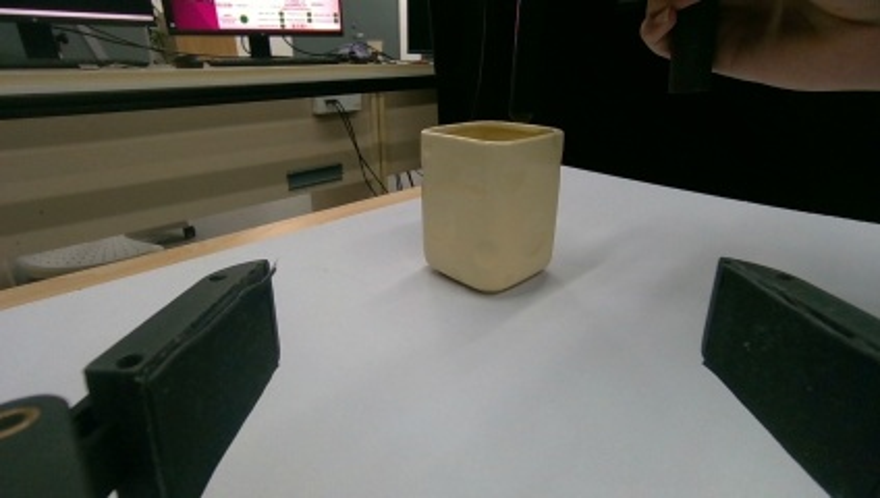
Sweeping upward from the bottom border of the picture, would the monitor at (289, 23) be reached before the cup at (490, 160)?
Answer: No
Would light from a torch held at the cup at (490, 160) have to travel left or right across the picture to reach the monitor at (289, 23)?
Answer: Left
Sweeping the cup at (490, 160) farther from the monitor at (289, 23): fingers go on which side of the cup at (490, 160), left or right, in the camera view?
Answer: Left
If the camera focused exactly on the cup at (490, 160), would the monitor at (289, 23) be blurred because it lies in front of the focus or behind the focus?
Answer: Behind the focus
